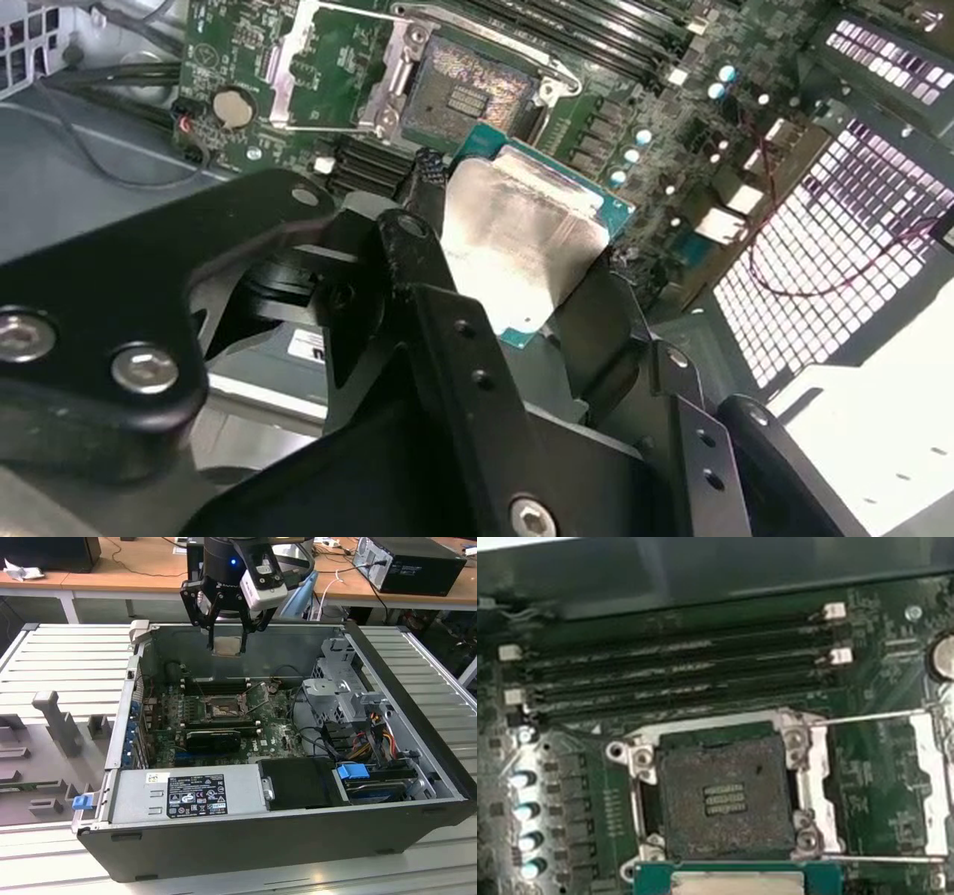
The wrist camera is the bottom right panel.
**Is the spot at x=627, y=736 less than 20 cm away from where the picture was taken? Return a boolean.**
false

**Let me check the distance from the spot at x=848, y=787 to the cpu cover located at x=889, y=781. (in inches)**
Approximately 0.8 in.

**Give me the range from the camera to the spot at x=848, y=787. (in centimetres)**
Its depth is about 33.3 cm.

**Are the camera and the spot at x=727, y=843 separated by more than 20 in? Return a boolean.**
false

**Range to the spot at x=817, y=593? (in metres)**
It's about 0.334 m away.

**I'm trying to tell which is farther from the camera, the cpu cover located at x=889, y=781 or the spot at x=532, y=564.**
The cpu cover located at x=889, y=781.

